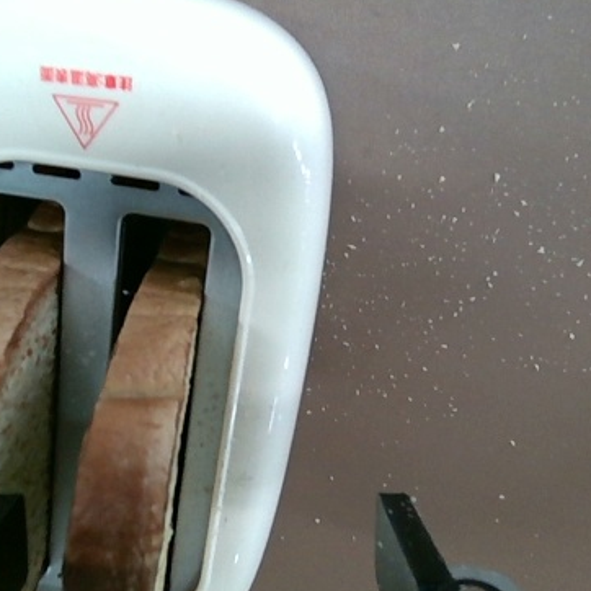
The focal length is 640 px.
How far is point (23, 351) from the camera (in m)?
0.158
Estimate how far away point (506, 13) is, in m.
0.295
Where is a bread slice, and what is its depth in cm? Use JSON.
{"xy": [115, 565], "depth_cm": 12.4}
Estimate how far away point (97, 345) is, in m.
0.188
